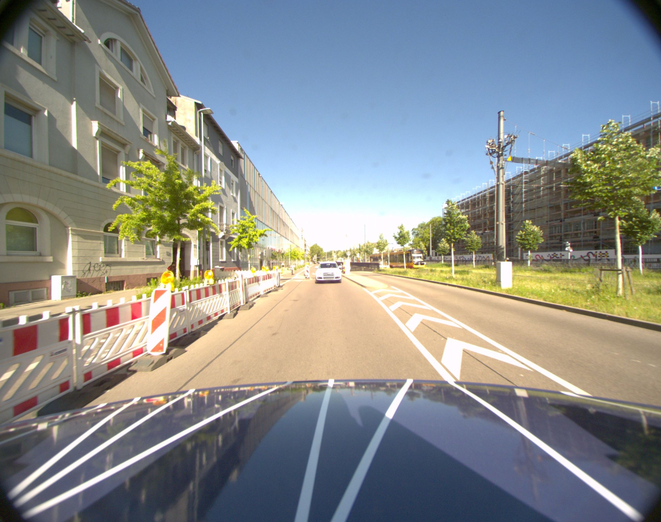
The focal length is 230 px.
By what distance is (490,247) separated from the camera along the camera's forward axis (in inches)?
2372

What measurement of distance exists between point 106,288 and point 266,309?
9138 mm

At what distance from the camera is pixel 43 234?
29.1 ft

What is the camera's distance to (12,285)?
26.1ft

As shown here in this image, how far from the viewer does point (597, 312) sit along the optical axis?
6380 mm

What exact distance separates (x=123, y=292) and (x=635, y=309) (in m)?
20.0

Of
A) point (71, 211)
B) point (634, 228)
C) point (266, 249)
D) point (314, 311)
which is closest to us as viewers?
point (314, 311)

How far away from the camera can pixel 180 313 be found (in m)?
4.75

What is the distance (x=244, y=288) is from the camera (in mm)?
8695

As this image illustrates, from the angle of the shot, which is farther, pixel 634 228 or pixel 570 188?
pixel 634 228

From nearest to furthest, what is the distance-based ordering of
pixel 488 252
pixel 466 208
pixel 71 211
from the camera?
pixel 71 211, pixel 488 252, pixel 466 208

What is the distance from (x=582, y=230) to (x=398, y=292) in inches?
1890

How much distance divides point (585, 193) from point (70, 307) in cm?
1915

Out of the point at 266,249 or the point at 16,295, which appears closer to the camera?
the point at 16,295

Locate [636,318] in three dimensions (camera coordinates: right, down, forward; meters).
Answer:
(6.95, 1.25, 5.30)

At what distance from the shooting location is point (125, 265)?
12319 millimetres

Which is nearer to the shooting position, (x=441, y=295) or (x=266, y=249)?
(x=441, y=295)

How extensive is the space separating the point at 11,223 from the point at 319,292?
1210 centimetres

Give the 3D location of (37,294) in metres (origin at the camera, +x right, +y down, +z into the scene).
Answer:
(-10.94, 1.13, 8.64)

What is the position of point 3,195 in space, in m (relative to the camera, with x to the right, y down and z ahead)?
(-10.80, -2.25, 7.64)

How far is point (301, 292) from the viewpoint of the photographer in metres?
12.8

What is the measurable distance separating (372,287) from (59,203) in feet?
47.0

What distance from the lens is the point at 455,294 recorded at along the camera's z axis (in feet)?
35.3
